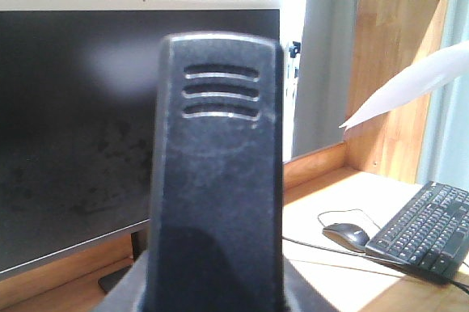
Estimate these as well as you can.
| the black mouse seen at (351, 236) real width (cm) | 5.4 |
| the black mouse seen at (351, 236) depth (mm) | 836 |
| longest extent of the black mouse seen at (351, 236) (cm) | 9.2 |
